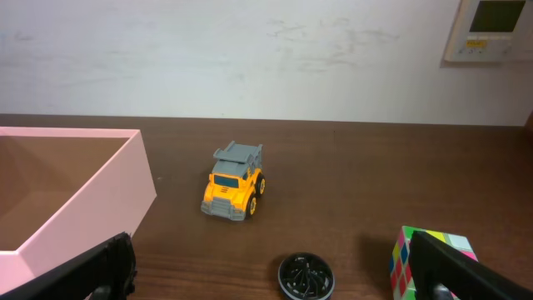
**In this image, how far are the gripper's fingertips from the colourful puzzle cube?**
Roughly 22cm.

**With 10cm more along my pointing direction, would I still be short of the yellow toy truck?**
Yep.

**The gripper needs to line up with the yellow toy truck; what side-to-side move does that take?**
Left: 3cm.

